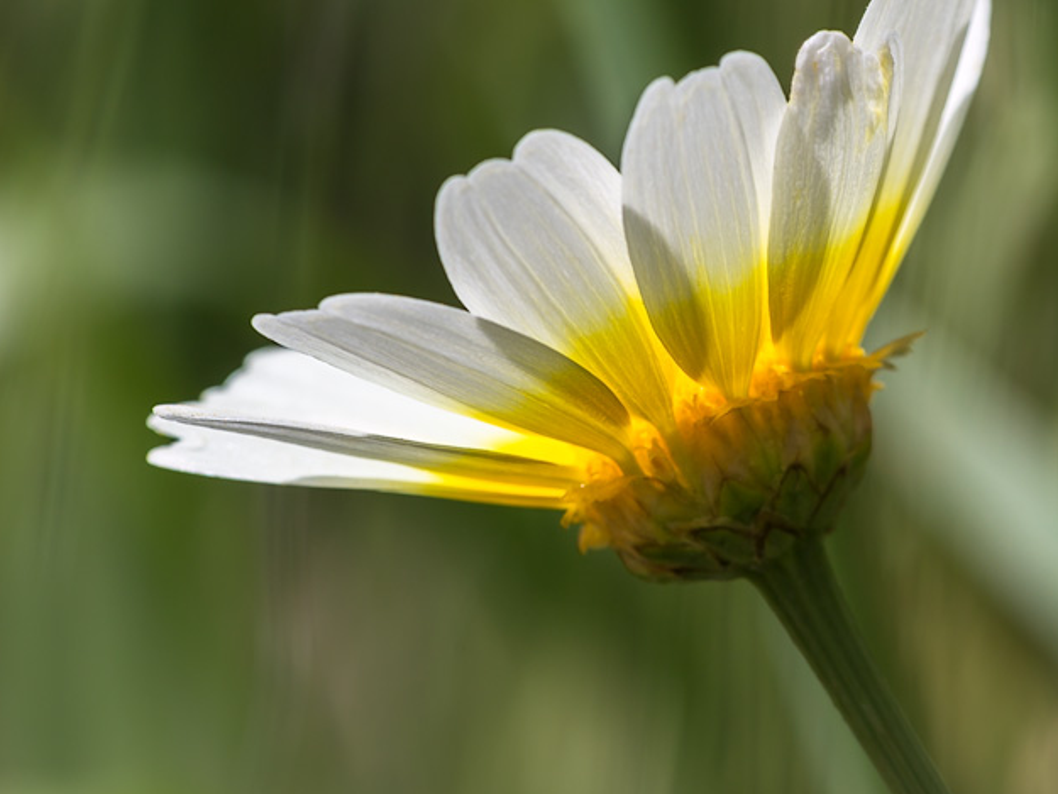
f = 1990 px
[INFO] shallower of the point at [139, 156] and the white daisy flower near [642, 305]: the white daisy flower near [642, 305]
[INFO] the flower disc florets near [733, 476] z-depth: 9.4cm
[INFO] nearer to lens (the green stem near [886, 733] / the point at [603, 595]): the green stem near [886, 733]
[INFO] depth difference (the point at [153, 703] farther than the point at [828, 93]): 14.1cm
[INFO] Euclidean distance the white daisy flower near [642, 305] to the point at [603, 595]: 11.6cm
[INFO] the green stem near [886, 733] ↔ the point at [153, 703] distance: 15.7cm
